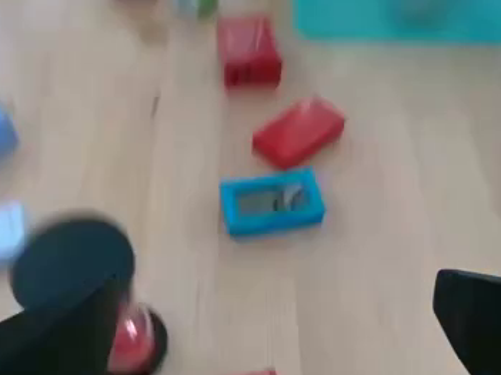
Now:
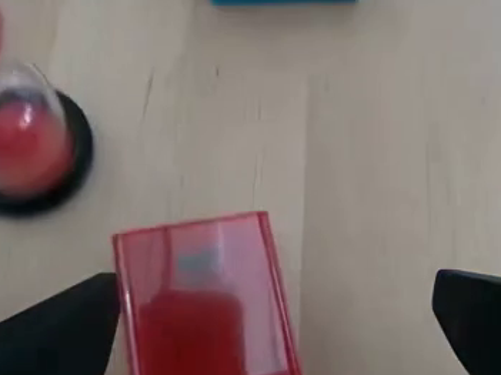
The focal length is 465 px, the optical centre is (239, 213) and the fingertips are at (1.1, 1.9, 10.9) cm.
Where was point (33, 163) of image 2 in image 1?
[135, 354]
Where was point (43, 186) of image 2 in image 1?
[141, 367]
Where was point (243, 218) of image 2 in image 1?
out of view
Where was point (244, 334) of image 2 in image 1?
out of view
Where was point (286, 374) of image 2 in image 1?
out of view
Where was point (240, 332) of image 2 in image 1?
out of view
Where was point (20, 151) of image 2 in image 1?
[128, 348]
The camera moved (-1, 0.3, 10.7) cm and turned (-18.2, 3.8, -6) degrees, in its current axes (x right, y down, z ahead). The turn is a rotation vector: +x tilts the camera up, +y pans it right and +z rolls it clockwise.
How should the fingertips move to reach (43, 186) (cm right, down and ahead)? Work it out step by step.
In image 1: (141, 367)
Lens distortion: small
With the camera's turn undone = (141, 367) rotated by (18.2, -3.8, 6) degrees = (106, 203)
Parallax in x = 106 - 43 = 63 px
Pixels from centre = 106 - 239 = -133 px
Depth = (focal length * move right - pixels from centre * move ahead) / parallax = (465 * (-1) - (-133) * 10.7) / 63 = (-465 - (-1423.1)) / 63 = 958.1 / 63 = 15.2 cm
Right of the camera = (x - centre x) * depth / focal length = (43 - 239) * 15.2 / 465 = -6.4 cm
Down from the camera = (y - centre y) * depth / focal length = (186 - 213) * 15.2 / 465 = -0.9 cm
Offset = (right, down, depth) - fingertips = (-6.4, -0.9, 15.2) - (1.1, 1.9, 10.9) = (-7.5, -2.8, 4.3) cm
Is that point where the fingertips would close? no
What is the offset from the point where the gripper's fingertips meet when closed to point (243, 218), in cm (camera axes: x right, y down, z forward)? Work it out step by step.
In image 1: out of view, so can't triangulate
Depth by eye ≈ 13.1 cm
Right of the camera = (x - centre x) * depth / focal length = (243 - 239) * 13.1 / 465 = 0.1 cm
Down from the camera = (y - centre y) * depth / focal length = (218 - 213) * 13.1 / 465 = 0.1 cm
Offset = (right, down, depth) - fingertips = (0.1, 0.1, 13.1) - (1.1, 1.9, 10.9) = (-1.0, -1.8, 2.2) cm
Is that point where the fingertips would close? no
